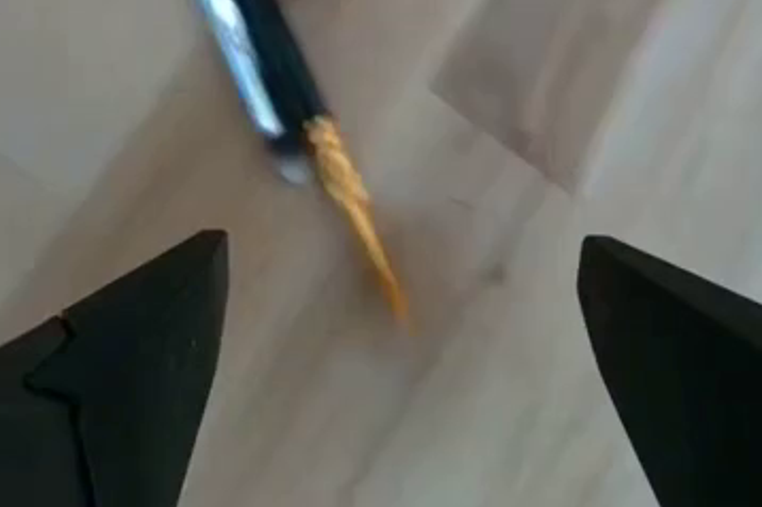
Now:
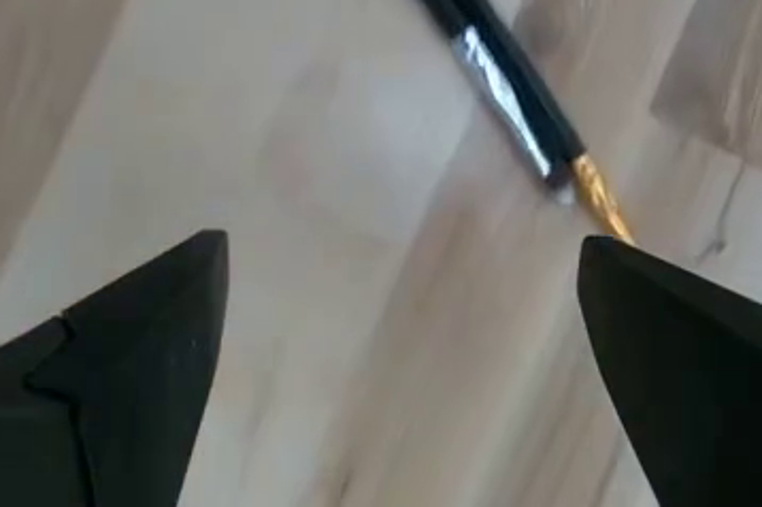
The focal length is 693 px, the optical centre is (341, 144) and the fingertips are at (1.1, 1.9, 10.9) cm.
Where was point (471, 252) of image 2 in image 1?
[161, 221]
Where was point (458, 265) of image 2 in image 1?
[141, 236]
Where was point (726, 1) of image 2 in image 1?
out of view
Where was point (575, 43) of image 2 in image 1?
out of view
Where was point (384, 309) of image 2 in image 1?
[28, 278]
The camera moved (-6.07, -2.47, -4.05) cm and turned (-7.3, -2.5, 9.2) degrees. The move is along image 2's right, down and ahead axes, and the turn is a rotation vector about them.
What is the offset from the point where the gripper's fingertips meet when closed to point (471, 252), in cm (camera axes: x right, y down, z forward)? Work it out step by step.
Same point in image 1: (161, 221)
Lens distortion: small
With the camera's turn undone = (161, 221) rotated by (7.3, 2.5, -9.2) degrees = (202, 157)
Shift in x = 202 - 471 = -269 px
Pixels from centre = 202 - 341 = -139 px
Depth = (focal length * move right - pixels from centre * move ahead) / shift = (693 * (-6.07) - (-139) * (-4.05)) / (-269) = (-4206.51 - 562.95) / (-269) = -4769.46 / (-269) = 17.7 cm
Right of the camera = (x - centre x) * depth / focal length = (471 - 341) * 17.7 / 693 = 3.3 cm
Down from the camera = (y - centre y) * depth / focal length = (252 - 144) * 17.7 / 693 = 2.8 cm
Offset = (right, down, depth) - fingertips = (3.3, 2.8, 17.7) - (1.1, 1.9, 10.9) = (2.2, 0.9, 6.8) cm
Would the fingertips close on that exact spot? no
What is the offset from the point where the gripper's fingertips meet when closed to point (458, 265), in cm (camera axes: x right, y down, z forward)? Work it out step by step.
Same point in image 1: (141, 236)
Lens distortion: small
With the camera's turn undone = (141, 236) rotated by (7.3, 2.5, -9.2) degrees = (185, 175)
Shift in x = 185 - 458 = -273 px
Pixels from centre = 185 - 341 = -156 px
Depth = (focal length * move right - pixels from centre * move ahead) / shift = (693 * (-6.07) - (-156) * (-4.05)) / (-273) = (-4206.51 - 631.8) / (-273) = -4838.31 / (-273) = 17.7 cm
Right of the camera = (x - centre x) * depth / focal length = (458 - 341) * 17.7 / 693 = 3.0 cm
Down from the camera = (y - centre y) * depth / focal length = (265 - 144) * 17.7 / 693 = 3.1 cm
Offset = (right, down, depth) - fingertips = (3.0, 3.1, 17.7) - (1.1, 1.9, 10.9) = (1.9, 1.2, 6.8) cm
Would the fingertips close on that exact spot? no
